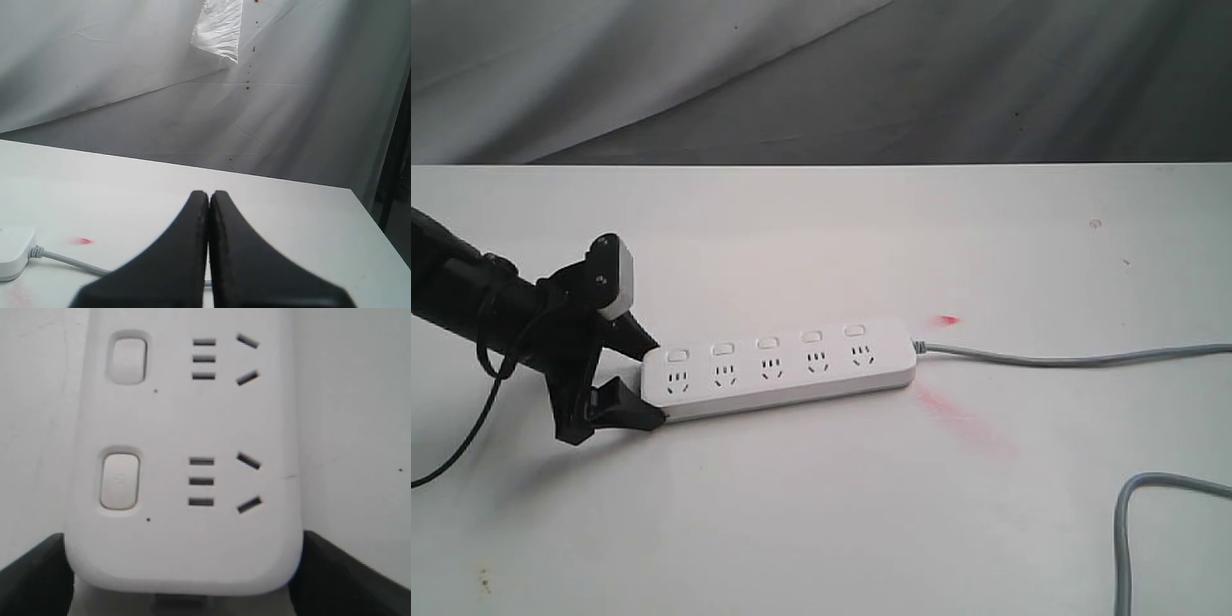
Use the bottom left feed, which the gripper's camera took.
### Looking at this photo, what's the depth of the end switch @ x=119, y=478?
Approximately 4.0 in.

### Please compute the straight-line distance between the strip @ x=181, y=422 and the end switch @ x=119, y=478.
It's about 0.9 in.

### Estimate the physical length of the end switch @ x=119, y=478 from the picture.
Around 0.6 in, longest side.

